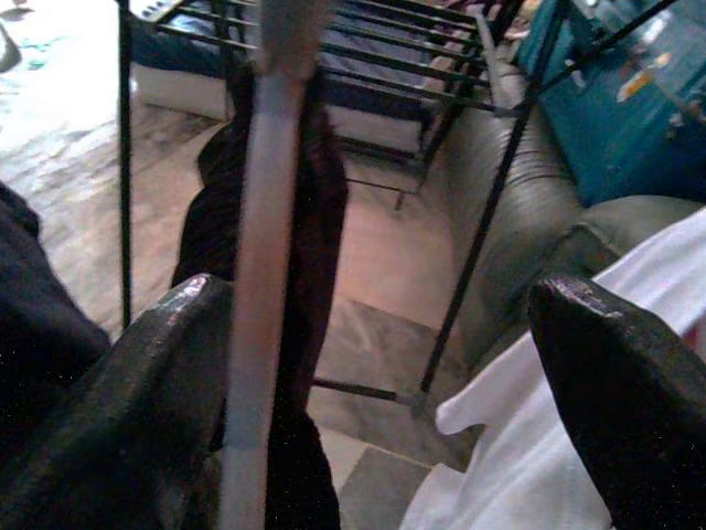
Q: Tell me whether the point at (93, 268) is closer to the camera than the point at (666, 497).
A: no
Q: Does the camera see the point at (519, 123) at a greater distance than the point at (631, 311)?
A: yes
Q: From where this photo was taken, how far away is the point at (232, 373)? Measure in cm. Roughly is fine.
A: 8 cm
Q: Estimate the true distance between the point at (93, 268) and the point at (631, 311). Measure in cm. Roughly is fine.
A: 101 cm
Q: Range to the point at (381, 404)? Measure in cm. Roughly is fine.
A: 85 cm
Q: How far is the point at (396, 458) from me, looking through this camera? Measure in cm. Roughly is fine.
A: 79 cm
Q: From the point at (381, 404), how far is the point at (396, 458)? Measure in cm. Roughly is fine.
A: 10 cm
